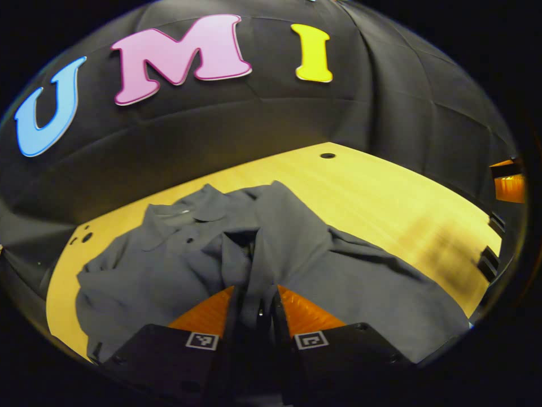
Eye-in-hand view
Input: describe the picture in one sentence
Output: A gripper with orange fingers is over a dark grey collared garment on a light wood table, with colourful letters on a black backdrop behind it.
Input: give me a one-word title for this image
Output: Garment
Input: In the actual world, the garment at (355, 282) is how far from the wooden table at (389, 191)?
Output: 262 millimetres
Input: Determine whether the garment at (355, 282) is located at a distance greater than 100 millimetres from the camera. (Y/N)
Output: Y
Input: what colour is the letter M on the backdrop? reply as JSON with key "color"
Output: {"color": "pink"}
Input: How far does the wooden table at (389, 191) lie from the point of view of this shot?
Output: 334 millimetres
